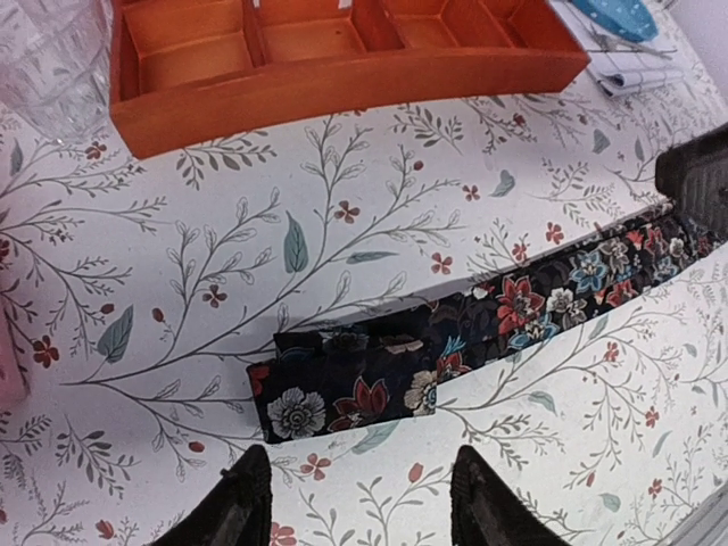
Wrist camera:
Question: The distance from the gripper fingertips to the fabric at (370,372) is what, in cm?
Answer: 7.2 cm

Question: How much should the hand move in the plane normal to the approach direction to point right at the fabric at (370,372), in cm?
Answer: right 0.4 cm, down 2.5 cm

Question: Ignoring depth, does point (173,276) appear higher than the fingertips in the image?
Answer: yes

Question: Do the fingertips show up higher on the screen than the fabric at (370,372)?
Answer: no

